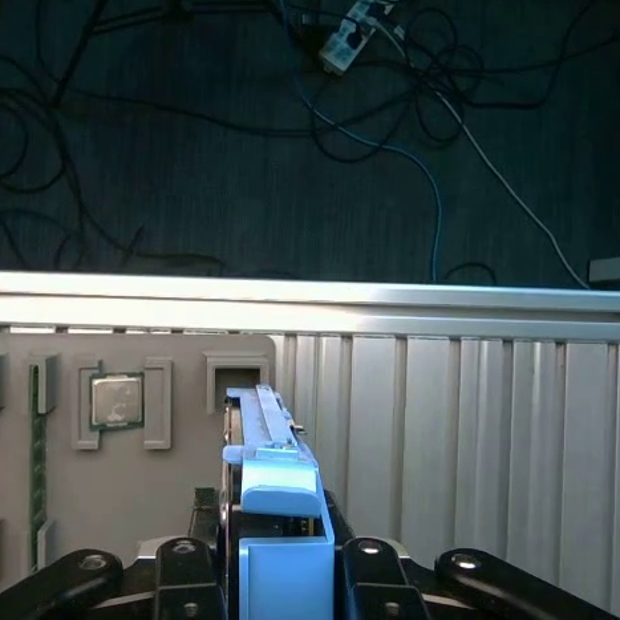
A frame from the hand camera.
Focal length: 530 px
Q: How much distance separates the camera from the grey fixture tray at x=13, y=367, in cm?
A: 35.3 cm
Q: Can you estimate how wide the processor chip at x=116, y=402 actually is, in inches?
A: 1.3 in
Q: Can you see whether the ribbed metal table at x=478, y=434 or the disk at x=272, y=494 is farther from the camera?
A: the ribbed metal table
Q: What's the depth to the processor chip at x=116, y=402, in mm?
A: 349 mm
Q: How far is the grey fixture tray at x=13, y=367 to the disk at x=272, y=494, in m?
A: 0.280 m
